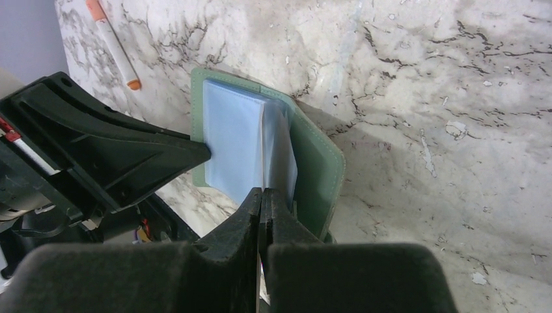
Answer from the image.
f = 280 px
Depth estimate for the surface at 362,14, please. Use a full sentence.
The surface at 362,14 lies at roughly 5.3 inches from the camera.

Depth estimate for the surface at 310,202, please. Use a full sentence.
The surface at 310,202 lies at roughly 6.8 inches from the camera.

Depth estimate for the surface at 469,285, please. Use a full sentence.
The surface at 469,285 lies at roughly 5.4 inches from the camera.

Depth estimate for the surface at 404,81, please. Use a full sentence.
The surface at 404,81 lies at roughly 5.1 inches from the camera.

